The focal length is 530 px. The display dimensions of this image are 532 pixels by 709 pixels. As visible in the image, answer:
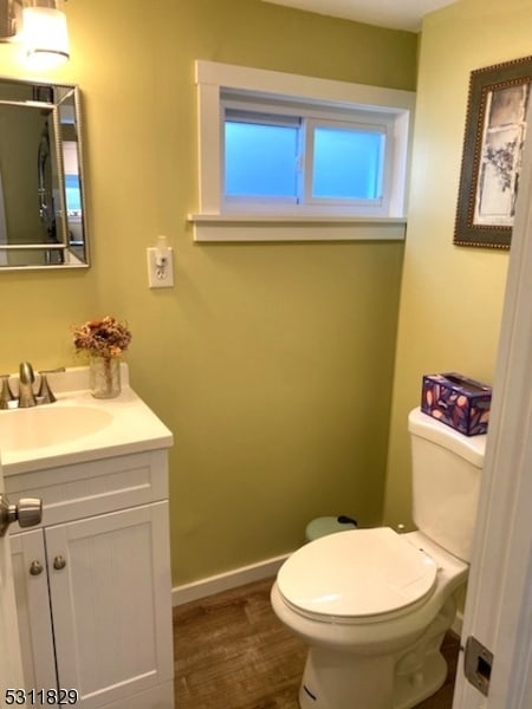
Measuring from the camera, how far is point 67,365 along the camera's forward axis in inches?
67.8

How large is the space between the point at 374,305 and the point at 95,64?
130 cm

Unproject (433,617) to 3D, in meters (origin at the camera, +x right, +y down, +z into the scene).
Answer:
(0.47, 0.73, 1.49)

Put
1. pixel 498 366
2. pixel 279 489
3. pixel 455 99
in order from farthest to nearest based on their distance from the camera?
pixel 279 489 > pixel 455 99 > pixel 498 366

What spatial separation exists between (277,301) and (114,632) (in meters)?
1.19

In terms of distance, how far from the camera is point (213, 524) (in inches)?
82.0

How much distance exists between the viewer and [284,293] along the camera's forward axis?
201 centimetres

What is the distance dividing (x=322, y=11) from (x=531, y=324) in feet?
5.59

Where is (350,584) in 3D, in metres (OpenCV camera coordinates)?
(0.24, 0.64, 1.49)

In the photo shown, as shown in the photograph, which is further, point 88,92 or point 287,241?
point 287,241

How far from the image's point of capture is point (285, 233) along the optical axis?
1939 mm

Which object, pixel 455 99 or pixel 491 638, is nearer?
pixel 491 638

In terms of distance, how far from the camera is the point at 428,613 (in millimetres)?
1476

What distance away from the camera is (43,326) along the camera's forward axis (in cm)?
165

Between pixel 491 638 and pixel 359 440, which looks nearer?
pixel 491 638

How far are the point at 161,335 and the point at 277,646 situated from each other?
3.84ft

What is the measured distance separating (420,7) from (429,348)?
3.85 feet

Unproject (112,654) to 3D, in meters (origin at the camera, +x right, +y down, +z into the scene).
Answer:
(-0.42, 0.82, 1.46)

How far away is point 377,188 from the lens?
218 cm

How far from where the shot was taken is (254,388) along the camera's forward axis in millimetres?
2043

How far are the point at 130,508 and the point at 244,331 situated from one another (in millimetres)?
794

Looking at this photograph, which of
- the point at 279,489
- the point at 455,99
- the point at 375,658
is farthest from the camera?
the point at 279,489

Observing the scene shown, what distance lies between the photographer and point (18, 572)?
4.22 feet
